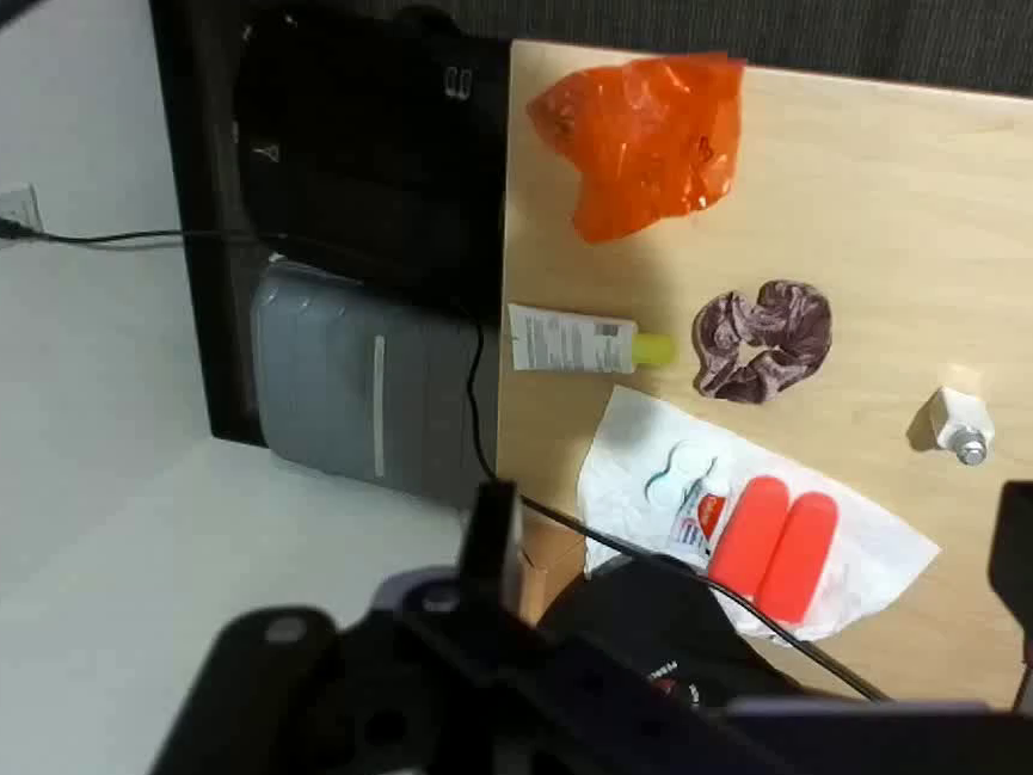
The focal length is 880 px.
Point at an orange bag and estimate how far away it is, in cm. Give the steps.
Position in the image: (655, 143)
Edges: (570, 164), (741, 106)
Apparent size = √((741 − 570)² + (164 − 106)²) = 181 px
Real size ≈ 11.9 cm
Distance from the camera = focal length × real size / apparent size = 880 × 11.9 / 181 = 57.9 cm
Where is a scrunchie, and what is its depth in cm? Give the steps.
Position in the image: (788, 327)
Edges: (692, 342), (831, 342)
Apparent size = 831 − 692 = 139 px
Real size ≈ 9.7 cm
Distance from the camera = focal length × real size / apparent size = 880 × 9.7 / 139 = 61.4 cm
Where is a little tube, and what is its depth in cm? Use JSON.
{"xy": [698, 523], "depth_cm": 70.5}
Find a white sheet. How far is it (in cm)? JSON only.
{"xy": [872, 560], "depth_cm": 69.0}
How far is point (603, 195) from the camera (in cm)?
59.0
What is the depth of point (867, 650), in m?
0.742
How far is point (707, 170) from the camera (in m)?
0.578
